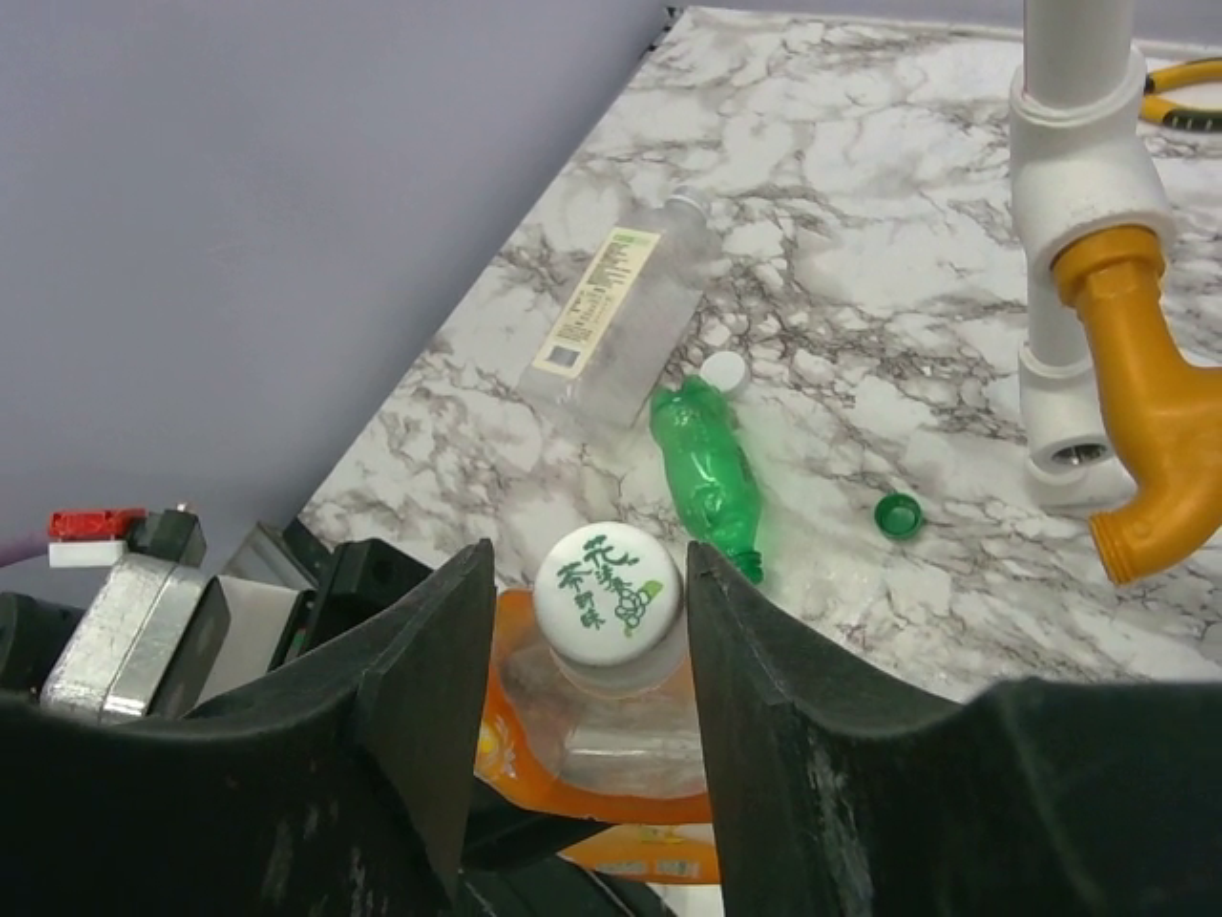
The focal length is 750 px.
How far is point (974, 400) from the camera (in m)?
0.52
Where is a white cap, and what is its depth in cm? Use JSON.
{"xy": [608, 587], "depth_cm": 14.6}
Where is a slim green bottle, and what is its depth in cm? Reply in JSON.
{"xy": [715, 491], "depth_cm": 51.6}
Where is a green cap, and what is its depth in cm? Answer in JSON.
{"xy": [898, 514], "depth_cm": 49.8}
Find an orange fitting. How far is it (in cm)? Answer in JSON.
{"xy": [1159, 402], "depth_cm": 19.1}
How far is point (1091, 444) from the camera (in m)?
0.34
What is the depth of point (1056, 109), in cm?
20.9
